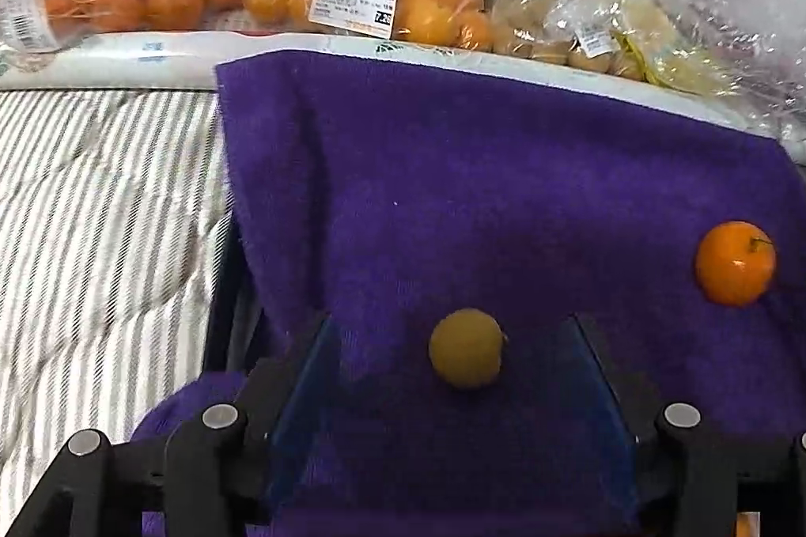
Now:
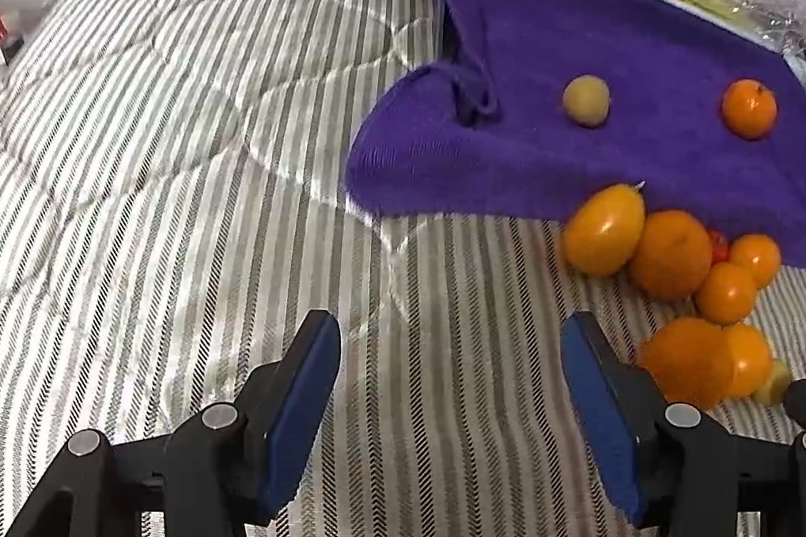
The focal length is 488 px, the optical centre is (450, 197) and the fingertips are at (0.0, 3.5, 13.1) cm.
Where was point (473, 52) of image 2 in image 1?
[275, 311]
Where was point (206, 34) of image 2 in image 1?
out of view
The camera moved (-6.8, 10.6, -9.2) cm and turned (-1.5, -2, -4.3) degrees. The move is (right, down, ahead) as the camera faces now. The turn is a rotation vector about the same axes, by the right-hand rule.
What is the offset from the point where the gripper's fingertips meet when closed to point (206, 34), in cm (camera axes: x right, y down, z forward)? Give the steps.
Match in image 1: out of view, so can't triangulate
Depth by eye: about 25.0 cm
Right of the camera: about -14.4 cm
Down from the camera: about -9.6 cm
From the fingertips = (right, down, depth) - fingertips = (-14.4, -9.6, 25.0) - (0.0, 3.5, 13.1) = (-14.4, -13.1, 11.9) cm
Between the fingers? no
